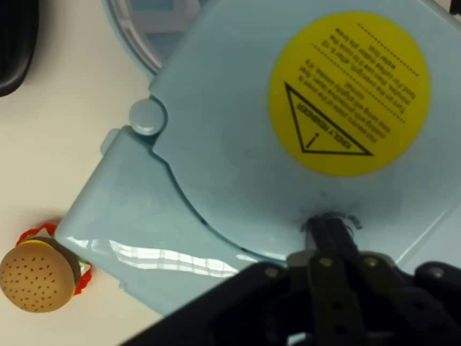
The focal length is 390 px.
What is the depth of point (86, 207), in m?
0.176
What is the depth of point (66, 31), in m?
0.354
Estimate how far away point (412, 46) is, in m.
0.158
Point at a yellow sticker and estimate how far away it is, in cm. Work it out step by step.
Location: (350, 84)
Opposite edges: (269, 94), (429, 94)
Size in the image = 429 - 269 = 160 px
Physical size ≈ 6.6 cm
Depth = focal length * physical size / size in the image = 390 * 6.6 / 160 = 16.1 cm
